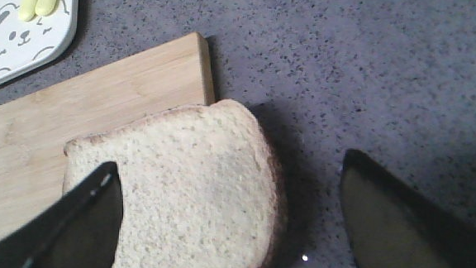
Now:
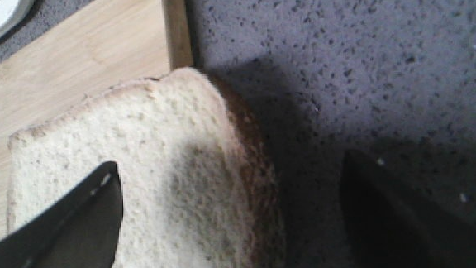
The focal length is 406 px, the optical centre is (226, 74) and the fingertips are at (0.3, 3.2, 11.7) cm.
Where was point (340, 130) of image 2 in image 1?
[318, 148]
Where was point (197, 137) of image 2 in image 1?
[236, 141]
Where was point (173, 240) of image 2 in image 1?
[219, 203]
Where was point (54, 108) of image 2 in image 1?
[100, 126]
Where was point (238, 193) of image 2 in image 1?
[265, 172]
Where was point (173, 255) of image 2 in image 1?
[218, 213]
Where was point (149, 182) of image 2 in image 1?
[199, 169]
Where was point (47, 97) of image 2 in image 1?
[90, 118]
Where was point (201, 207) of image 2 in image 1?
[239, 182]
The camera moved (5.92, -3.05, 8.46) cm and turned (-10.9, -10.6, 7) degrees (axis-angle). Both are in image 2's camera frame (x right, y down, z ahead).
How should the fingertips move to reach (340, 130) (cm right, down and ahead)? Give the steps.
Match in image 1: (318, 148)
Lens distortion: small
Corrected for the turn = (318, 148) rotated by (10.9, 10.6, -7) degrees = (404, 55)
Disparity in y = 55 - 130 = -75 px
Pixels from centre = 55 - 74 = -19 px
Depth = (focal length * move down - pixels from centre * move ahead) / disparity = (406 * (-3.05) - (-19) * 8.46) / (-75) = (-1238.3 - (-160.74)) / (-75) = -1077.56 / (-75) = 14.4 cm
Right of the camera = (x - centre x) * depth / focal length = (340 - 226) * 14.4 / 406 = 4.0 cm
Down from the camera = (y - centre y) * depth / focal length = (130 - 74) * 14.4 / 406 = 2.0 cm
From the fingertips = (right, down, depth) - fingertips = (4.0, 2.0, 14.4) - (0.3, 3.2, 11.7) = (3.7, -1.2, 2.7) cm
Would closing now pinch that exact spot? no
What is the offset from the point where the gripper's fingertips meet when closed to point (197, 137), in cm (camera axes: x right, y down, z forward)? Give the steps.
Match in image 1: (236, 141)
Lens distortion: small
Corrected for the turn = (236, 141) rotated by (10.9, 10.6, -7) degrees = (315, 57)
Disparity in x = 315 - 197 = 118 px
Pixels from centre = 315 - 226 = 89 px
Depth = (focal length * move right - pixels from centre * move ahead) / disparity = (406 * 5.92 - 89 * 8.46) / 118 = (2403.52 - 752.94) / 118 = 1650.58 / 118 = 14.0 cm
Right of the camera = (x - centre x) * depth / focal length = (197 - 226) * 14.0 / 406 = -1.0 cm
Down from the camera = (y - centre y) * depth / focal length = (137 - 74) * 14.0 / 406 = 2.2 cm
From the fingertips = (right, down, depth) - fingertips = (-1.0, 2.2, 14.0) - (0.3, 3.2, 11.7) = (-1.3, -1.0, 2.3) cm
Would closing now pinch that exact spot? no
